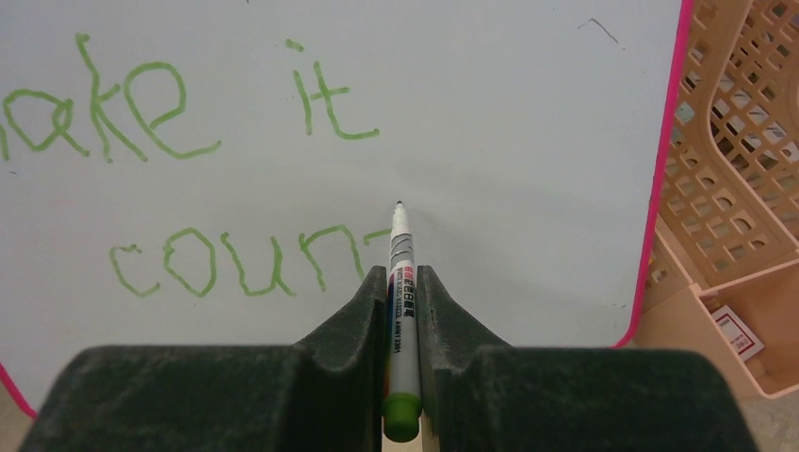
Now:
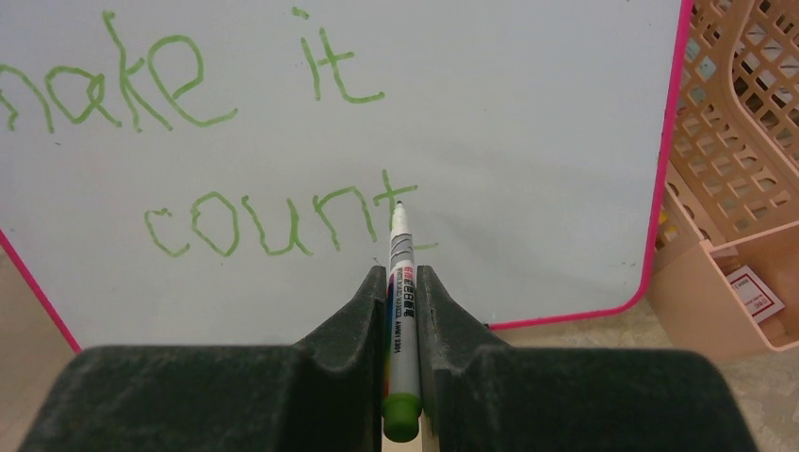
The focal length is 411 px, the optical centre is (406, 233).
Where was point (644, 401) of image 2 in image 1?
on the gripper
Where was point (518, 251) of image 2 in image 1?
[510, 292]
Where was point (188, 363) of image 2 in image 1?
on the gripper
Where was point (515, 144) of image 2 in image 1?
[511, 185]
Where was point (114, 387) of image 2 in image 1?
on the gripper
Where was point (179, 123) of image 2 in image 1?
[155, 155]
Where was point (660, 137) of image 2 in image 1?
[652, 181]
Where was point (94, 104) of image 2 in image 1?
[59, 132]
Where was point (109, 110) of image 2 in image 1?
[76, 138]
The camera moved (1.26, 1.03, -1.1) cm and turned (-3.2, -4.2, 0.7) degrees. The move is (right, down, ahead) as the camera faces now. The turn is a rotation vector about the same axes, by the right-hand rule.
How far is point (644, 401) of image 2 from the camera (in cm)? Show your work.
In image 1: it moves with the camera, so can't triangulate
Estimated depth ≈ 3.2 cm
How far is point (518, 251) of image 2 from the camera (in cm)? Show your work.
In image 1: (510, 292)
Lens distortion: small
Corrected for the turn = (510, 292) rotated by (3.2, 4.2, -0.7) degrees = (543, 268)
Shift in x = 543 - 518 = 25 px
Pixels from centre = 543 - 406 = 137 px
Depth = (focal length * move right - pixels from centre * move ahead) / shift = (411 * 1.26 - 137 * (-1.1)) / 25 = (517.86 - (-150.7)) / 25 = 668.56 / 25 = 26.7 cm
